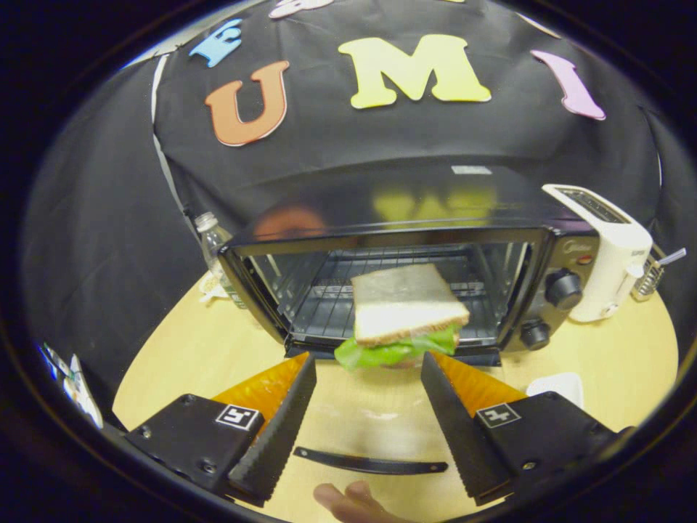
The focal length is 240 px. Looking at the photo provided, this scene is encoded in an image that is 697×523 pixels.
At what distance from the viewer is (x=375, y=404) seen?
221 millimetres

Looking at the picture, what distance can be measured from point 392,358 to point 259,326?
24.0 cm

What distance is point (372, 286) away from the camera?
27.0 cm

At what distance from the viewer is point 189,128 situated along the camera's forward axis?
0.51 metres

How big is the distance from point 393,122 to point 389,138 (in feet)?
0.17

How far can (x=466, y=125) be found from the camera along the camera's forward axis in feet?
1.39

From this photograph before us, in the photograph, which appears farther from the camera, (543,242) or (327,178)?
(327,178)

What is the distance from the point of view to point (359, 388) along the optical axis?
243 millimetres

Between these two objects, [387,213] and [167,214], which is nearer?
[387,213]

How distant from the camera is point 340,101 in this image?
18.16 inches

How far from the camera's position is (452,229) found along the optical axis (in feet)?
0.49

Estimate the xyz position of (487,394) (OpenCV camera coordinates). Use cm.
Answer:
(6.5, 7.1, 7.9)

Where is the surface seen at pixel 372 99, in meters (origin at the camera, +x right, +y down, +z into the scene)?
(0.051, -0.452, 0.446)

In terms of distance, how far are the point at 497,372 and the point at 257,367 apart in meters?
0.33

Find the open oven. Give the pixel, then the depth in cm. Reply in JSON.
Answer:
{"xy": [328, 203], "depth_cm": 25.1}

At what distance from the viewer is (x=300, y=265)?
0.975 feet

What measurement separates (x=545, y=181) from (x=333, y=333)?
66.5cm

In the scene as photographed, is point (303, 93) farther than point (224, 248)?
Yes
